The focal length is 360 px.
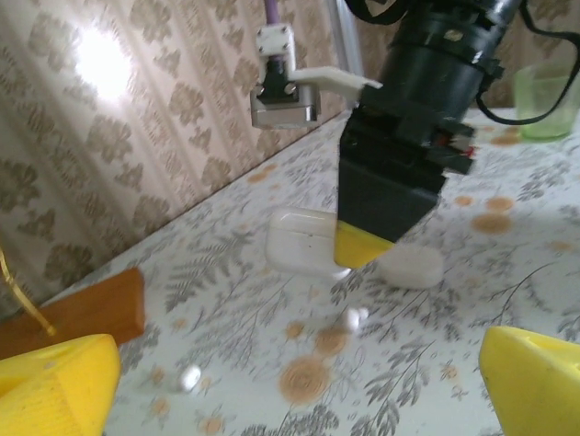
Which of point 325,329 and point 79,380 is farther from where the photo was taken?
point 325,329

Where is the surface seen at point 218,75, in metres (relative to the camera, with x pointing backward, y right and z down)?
(-0.643, -0.129, -0.255)

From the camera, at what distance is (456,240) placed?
37.8 cm

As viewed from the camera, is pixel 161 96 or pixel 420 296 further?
pixel 161 96

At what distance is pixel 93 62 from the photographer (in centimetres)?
50.3

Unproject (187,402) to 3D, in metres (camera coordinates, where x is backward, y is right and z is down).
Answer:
(-0.300, -0.087, 0.156)

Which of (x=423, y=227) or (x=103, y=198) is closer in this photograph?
(x=423, y=227)

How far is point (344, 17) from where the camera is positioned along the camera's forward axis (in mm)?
789

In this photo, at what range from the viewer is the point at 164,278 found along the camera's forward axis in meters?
0.469

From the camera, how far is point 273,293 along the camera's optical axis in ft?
1.267

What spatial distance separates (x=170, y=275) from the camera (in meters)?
0.470

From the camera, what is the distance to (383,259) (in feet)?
1.150

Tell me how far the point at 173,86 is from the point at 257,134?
7.63 inches

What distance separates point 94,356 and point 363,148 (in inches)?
6.25

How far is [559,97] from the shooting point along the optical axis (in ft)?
1.473

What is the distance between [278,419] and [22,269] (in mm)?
431

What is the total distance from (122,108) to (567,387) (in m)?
0.600
